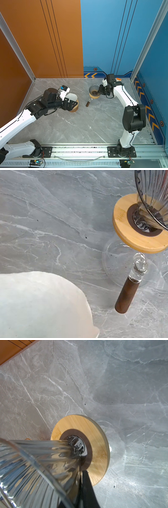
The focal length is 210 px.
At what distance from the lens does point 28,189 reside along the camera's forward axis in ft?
1.602

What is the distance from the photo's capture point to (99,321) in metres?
0.355

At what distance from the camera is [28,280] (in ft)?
0.667

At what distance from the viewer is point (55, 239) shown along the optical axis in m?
0.433

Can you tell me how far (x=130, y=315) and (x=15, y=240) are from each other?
23.2 centimetres

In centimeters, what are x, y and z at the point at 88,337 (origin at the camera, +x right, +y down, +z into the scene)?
(0.3, 6.4, 17.3)

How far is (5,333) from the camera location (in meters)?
0.225

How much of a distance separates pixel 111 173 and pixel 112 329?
365mm

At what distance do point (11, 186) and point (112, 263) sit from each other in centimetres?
23.3

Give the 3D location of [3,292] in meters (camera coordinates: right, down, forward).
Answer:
(-0.063, 0.032, 0.204)

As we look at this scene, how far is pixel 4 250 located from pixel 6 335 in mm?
208

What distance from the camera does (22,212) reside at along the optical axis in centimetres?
45.7

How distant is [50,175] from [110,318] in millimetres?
318

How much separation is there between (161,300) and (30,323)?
250mm

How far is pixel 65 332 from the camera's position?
0.683ft

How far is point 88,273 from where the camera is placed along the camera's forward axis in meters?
0.401

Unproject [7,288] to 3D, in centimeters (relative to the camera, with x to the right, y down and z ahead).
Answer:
(-5.9, 2.9, 20.3)

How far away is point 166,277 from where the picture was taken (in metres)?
0.409

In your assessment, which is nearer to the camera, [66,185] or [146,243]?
[146,243]
